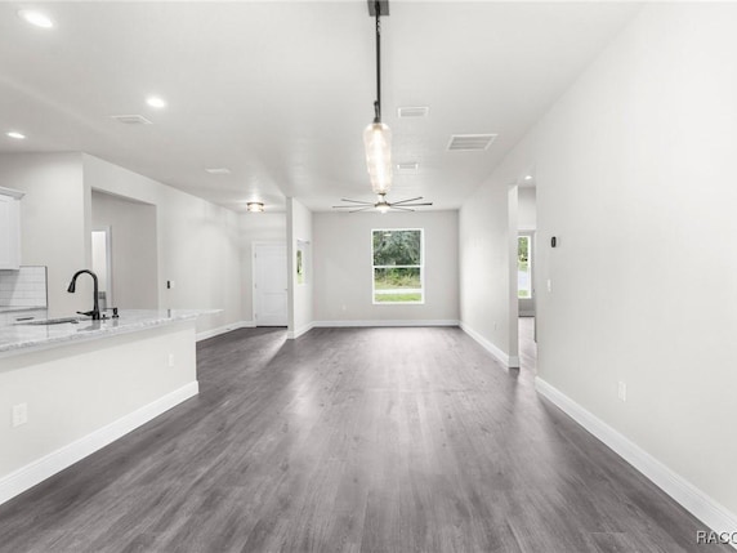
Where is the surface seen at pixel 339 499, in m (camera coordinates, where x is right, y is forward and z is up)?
(-0.15, 2.18, -1.21)

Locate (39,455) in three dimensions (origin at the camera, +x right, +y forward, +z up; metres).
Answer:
(-1.98, 2.48, -1.08)

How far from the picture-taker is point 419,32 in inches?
99.1

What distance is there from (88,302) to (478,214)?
6.02 m

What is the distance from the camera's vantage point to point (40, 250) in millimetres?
5056

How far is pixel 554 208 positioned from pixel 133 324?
3657 mm

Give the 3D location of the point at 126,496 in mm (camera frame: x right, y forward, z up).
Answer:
(-1334, 2263, -1219)

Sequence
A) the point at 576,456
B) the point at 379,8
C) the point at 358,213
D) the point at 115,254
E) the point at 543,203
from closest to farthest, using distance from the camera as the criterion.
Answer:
1. the point at 379,8
2. the point at 576,456
3. the point at 543,203
4. the point at 115,254
5. the point at 358,213

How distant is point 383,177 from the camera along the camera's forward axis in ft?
8.18

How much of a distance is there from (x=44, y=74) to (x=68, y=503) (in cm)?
300

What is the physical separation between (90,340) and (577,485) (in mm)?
3307

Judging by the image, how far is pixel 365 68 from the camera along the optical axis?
2.96 metres

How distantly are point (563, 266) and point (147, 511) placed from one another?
3.42m

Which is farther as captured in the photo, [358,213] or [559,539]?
[358,213]

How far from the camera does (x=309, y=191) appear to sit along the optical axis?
286 inches

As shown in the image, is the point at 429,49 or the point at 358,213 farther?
the point at 358,213

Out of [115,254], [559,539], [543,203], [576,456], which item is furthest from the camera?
[115,254]

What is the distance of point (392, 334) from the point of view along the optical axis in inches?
326

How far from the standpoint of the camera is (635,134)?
2.39 metres

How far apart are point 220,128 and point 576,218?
138 inches

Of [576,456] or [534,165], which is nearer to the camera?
[576,456]

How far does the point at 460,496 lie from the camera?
7.13 feet

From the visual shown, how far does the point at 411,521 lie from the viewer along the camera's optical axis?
1968mm
